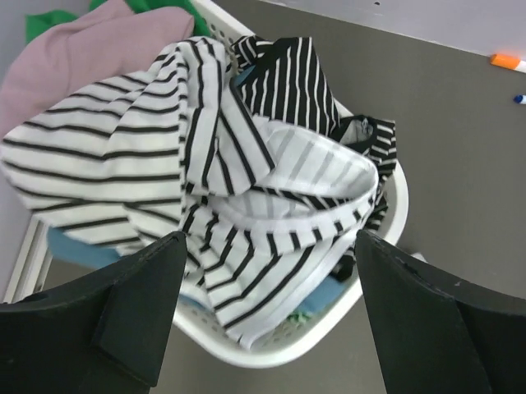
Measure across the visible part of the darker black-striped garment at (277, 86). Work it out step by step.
Real size ≈ 7.4 cm
Opposite edges: (240, 93), (326, 79)
Size in pixels = √((326 - 240)² + (93 - 79)²) = 87 px
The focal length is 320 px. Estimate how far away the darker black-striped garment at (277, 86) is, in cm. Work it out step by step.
Distance from the camera = focal length · real size / size in pixels = 320 · 7.4 / 87 = 27.2 cm
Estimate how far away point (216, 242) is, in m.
0.262
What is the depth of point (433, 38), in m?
0.398
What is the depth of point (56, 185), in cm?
24.1
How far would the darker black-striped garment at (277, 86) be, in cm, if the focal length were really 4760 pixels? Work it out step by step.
Distance from the camera = focal length · real size / size in pixels = 4760 · 7.4 / 87 = 404.9 cm
